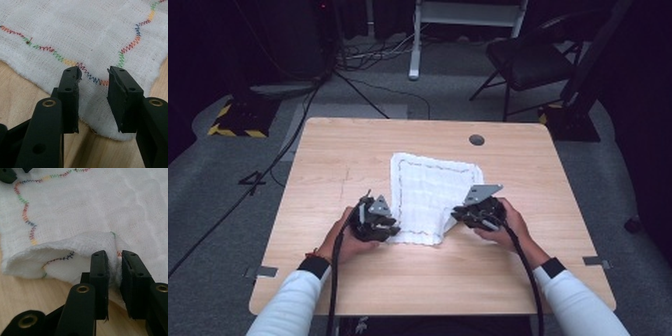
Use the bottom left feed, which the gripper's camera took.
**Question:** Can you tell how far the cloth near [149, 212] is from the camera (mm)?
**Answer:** 176 mm, roughly.

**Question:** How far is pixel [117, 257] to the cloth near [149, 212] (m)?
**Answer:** It comes to 0.091 m.

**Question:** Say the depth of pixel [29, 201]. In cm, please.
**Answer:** Around 17.5 cm.

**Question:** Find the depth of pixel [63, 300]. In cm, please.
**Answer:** Approximately 13.1 cm.

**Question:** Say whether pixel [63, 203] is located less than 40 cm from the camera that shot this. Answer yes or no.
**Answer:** Yes.

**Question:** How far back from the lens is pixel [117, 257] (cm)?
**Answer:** That's 12.0 cm.

